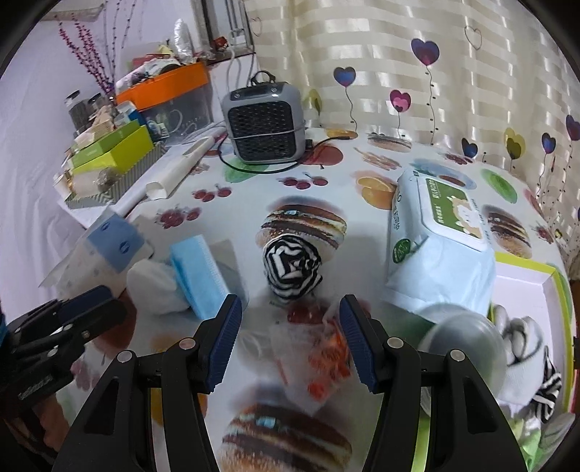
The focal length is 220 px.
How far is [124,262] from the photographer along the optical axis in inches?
8.09

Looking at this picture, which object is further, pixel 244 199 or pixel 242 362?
pixel 244 199

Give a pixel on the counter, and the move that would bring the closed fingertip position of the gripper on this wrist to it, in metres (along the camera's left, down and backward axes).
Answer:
[326,174], offset (-0.054, -0.138, -0.184)

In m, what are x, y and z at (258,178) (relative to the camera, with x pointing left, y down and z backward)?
(0.046, -0.099, -0.327)

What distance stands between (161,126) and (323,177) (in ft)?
1.646

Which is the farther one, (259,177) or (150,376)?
(259,177)

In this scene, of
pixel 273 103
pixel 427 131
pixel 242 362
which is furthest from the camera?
pixel 427 131

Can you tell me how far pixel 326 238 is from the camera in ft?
0.760

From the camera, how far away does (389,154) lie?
345 millimetres

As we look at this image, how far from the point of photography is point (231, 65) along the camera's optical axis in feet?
1.490

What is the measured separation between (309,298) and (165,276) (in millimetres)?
124

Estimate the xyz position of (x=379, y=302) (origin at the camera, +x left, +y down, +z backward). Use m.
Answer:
(-0.078, 0.051, -0.177)

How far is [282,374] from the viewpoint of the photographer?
0.138 meters

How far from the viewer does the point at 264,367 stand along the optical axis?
0.153 m

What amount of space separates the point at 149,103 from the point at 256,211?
0.481 meters

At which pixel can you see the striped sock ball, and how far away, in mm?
(291,268), 178 mm

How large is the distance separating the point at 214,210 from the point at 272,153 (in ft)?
0.414

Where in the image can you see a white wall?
[32, 108]

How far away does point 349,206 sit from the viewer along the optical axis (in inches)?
10.30

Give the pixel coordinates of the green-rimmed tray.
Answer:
(525, 275)

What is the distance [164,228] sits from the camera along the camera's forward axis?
11.00 inches
